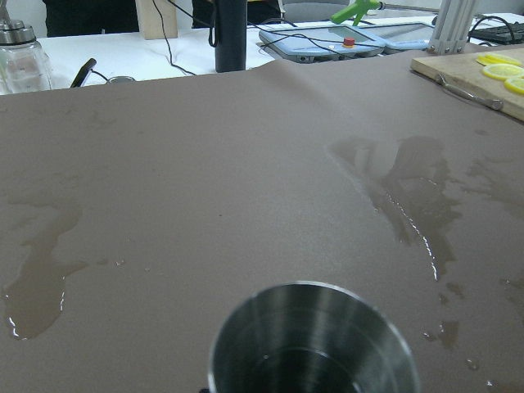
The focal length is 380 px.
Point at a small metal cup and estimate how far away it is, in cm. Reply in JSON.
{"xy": [311, 347], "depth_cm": 11.2}
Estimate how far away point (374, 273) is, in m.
0.27
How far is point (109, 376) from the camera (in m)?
0.20
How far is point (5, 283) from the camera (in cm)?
24.4
